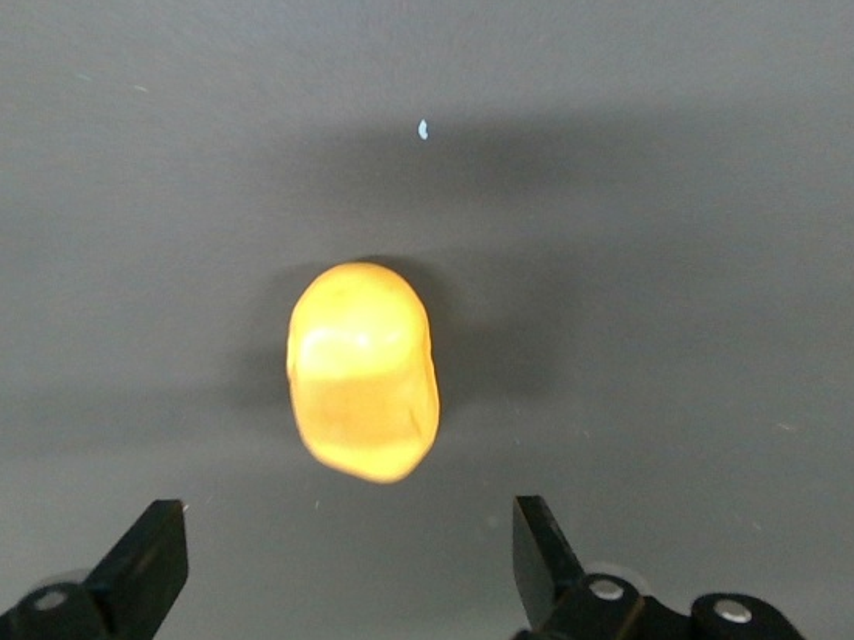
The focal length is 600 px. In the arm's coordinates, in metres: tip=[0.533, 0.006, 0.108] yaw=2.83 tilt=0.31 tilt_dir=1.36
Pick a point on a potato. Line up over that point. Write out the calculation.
Potato: at (361, 371)
Going straight down, the gripper lands at: (354, 434)
Offset right in the picture ~ 0.003 m
Offset up in the picture ~ 0.024 m
Picture right, in the arm's axes = (cos(yaw), sin(yaw)) = (cos(2.83), sin(2.83)) = (-0.952, 0.307)
Picture up, in the arm's axes = (-sin(yaw), cos(yaw)) = (-0.307, -0.952)
Move = offset right * picture right + offset up * picture up = 0.003 * (-0.952, 0.307) + 0.024 * (-0.307, -0.952) = (-0.010, -0.022) m
Target = tip + move = (0.533, 0.006) + (-0.010, -0.022) = (0.523, -0.016) m
Length of the move = sqrt((-0.010)**2 + (-0.022)**2) = 0.024 m
Already lined up (within 0.02 m)? 0.024 >= 0.02, so no
